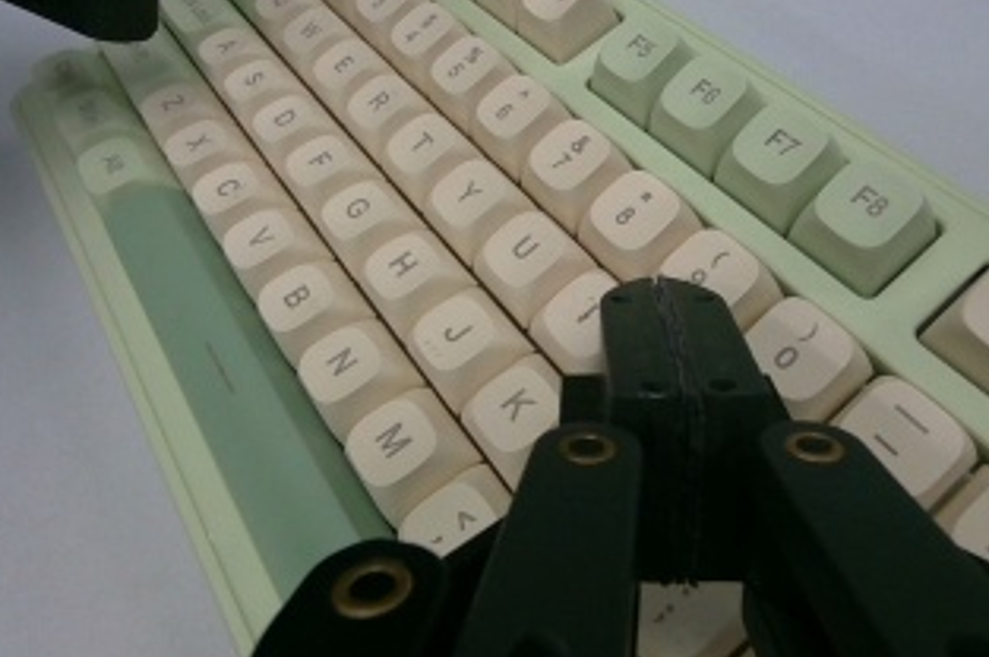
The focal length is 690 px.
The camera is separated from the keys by 12.5 cm.
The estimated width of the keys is 1.7 cm.
